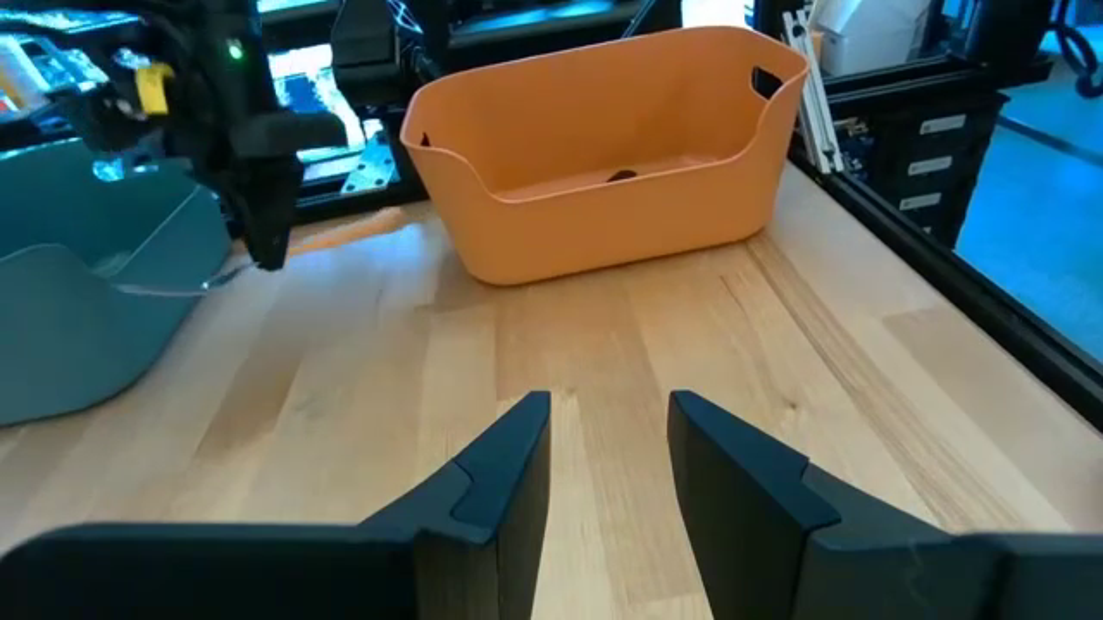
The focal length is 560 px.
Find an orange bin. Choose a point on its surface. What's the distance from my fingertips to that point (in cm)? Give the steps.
Where the fingertips would meet: at (608, 413), depth ≈ 11.0 cm
Orange bin: at (598, 148), depth ≈ 52.1 cm
Ahead = object depth − fingertip depth = 52.1 − 11.0 = 41.1 cm
Right of the fingertips ≈ 2.9 cm
Down from the fingertips ≈ -17.5 cm
Total distance = √(ahead² + right² + down²) = √(41.1² + 2.9² + (-17.5)²) = 44.8 cm
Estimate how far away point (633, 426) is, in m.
0.300
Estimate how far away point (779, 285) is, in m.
0.374
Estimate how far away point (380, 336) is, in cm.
39.9
